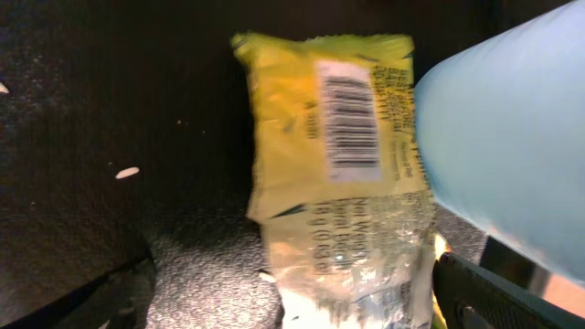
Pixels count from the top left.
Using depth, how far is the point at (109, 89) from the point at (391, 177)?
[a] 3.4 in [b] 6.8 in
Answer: [a] 3.4 in
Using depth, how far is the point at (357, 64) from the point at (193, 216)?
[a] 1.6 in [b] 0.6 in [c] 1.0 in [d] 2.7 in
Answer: [d] 2.7 in
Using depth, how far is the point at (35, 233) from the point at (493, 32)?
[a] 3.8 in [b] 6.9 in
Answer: [b] 6.9 in
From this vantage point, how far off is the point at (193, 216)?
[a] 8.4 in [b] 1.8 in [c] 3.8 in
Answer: [c] 3.8 in
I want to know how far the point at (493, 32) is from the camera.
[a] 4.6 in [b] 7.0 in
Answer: [a] 4.6 in
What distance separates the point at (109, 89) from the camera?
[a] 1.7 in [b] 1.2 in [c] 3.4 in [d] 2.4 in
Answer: [c] 3.4 in
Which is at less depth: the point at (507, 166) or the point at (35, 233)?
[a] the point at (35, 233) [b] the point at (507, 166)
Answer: [b] the point at (507, 166)
